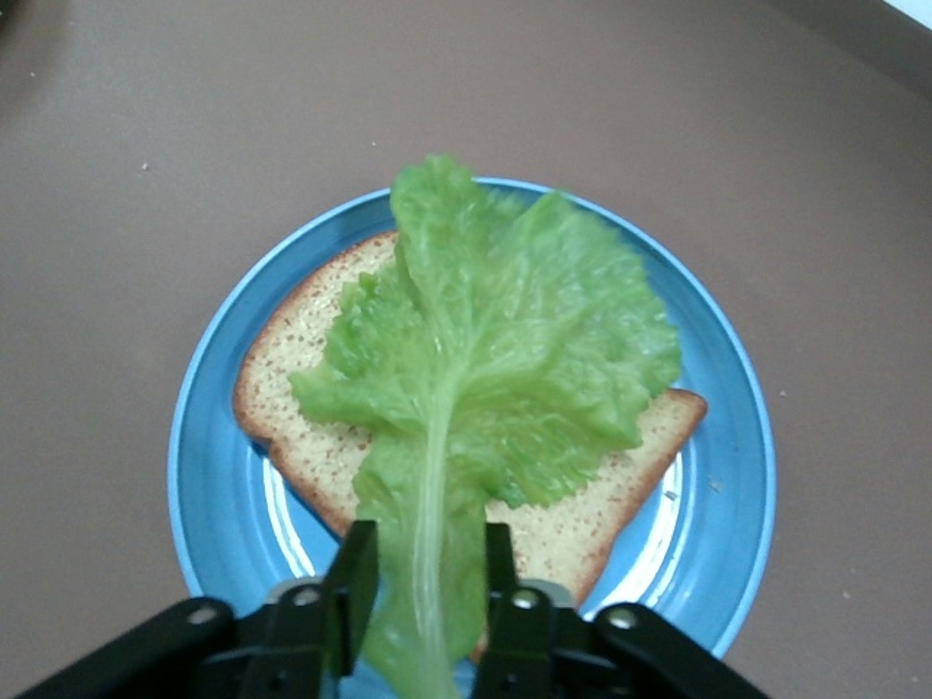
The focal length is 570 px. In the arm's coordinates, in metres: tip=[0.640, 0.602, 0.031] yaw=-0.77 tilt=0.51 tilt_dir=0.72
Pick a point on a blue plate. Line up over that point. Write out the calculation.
Blue plate: at (690, 557)
Spot straight below the gripper: (432, 557)
Offset right in the picture ≈ 0.086 m
Offset up in the picture ≈ -0.001 m
Picture right, in the arm's axes = (cos(yaw), sin(yaw)) = (cos(-0.77), sin(-0.77)) = (0.718, -0.696)
Picture up, in the arm's axes = (-sin(yaw), cos(yaw)) = (0.696, 0.718)
Move = offset right × picture right + offset up × picture up = 0.086 × (0.718, -0.696) + (-0.001) × (0.696, 0.718) = (0.061, -0.061) m
Target = tip + move = (0.640, 0.602) + (0.061, -0.061) = (0.701, 0.541) m
Length of the move = √(0.061² + (-0.061)²) = 0.086 m
Lined up to begin with (within 0.02 m)? 0.086 ≥ 0.02, so no
